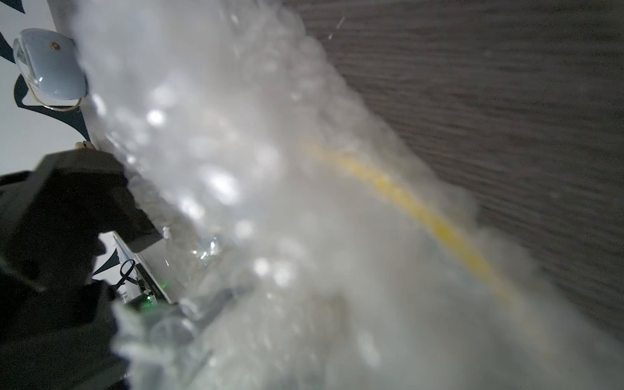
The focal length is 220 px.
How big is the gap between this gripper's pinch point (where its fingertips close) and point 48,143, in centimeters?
67.2

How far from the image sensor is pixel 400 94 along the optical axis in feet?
0.257

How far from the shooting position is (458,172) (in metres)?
0.075

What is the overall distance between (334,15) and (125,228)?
14.7 centimetres

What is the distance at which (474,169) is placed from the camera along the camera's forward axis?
7.1 centimetres

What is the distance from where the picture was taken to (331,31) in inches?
3.39

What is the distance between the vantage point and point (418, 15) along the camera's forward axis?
69 millimetres

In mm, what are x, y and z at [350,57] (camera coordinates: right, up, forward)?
(18, 50, 85)

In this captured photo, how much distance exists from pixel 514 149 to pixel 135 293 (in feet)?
2.144

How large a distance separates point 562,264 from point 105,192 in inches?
7.22

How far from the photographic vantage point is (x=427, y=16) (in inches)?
2.66

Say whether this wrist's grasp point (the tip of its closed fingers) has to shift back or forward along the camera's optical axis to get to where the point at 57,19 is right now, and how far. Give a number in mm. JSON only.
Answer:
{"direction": "forward", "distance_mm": 253}

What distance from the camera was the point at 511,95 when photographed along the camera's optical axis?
2.42 inches

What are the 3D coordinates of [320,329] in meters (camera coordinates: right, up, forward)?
(0.007, -0.049, 0.087)

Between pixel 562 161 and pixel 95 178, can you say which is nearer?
pixel 562 161

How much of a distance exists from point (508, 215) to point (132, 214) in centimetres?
17.3

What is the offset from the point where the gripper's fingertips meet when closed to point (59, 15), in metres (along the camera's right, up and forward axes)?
(-0.373, 0.309, 0.238)

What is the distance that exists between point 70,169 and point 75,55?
377 mm

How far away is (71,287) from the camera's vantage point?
0.088 m

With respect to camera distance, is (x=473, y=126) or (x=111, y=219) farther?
(x=111, y=219)

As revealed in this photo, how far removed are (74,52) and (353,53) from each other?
18.28 inches

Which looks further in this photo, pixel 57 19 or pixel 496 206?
pixel 57 19

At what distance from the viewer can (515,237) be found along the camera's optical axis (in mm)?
70

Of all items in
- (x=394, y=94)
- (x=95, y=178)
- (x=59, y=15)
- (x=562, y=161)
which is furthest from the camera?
(x=59, y=15)

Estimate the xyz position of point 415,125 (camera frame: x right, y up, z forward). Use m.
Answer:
(0.040, 0.024, 0.078)

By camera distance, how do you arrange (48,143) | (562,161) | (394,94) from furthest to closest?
(48,143), (394,94), (562,161)

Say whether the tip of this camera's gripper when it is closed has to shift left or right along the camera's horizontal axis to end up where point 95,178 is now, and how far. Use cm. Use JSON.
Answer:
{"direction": "left", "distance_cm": 10.2}
